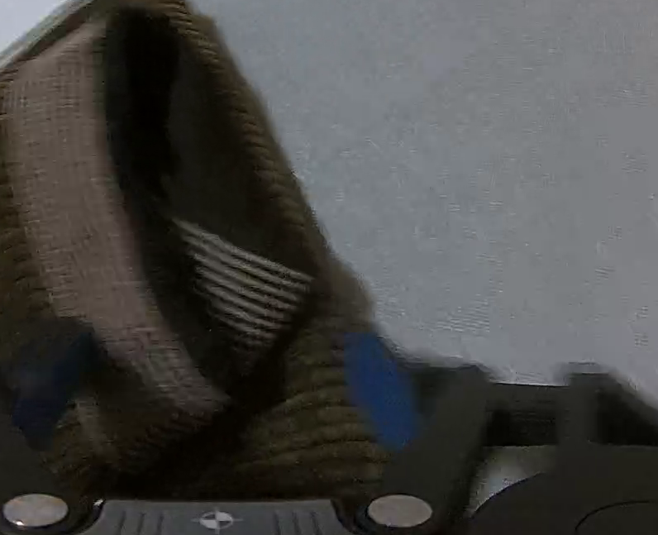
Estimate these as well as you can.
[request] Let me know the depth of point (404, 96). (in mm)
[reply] 237 mm
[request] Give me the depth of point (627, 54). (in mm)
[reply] 215 mm
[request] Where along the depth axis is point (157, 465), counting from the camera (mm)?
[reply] 141 mm
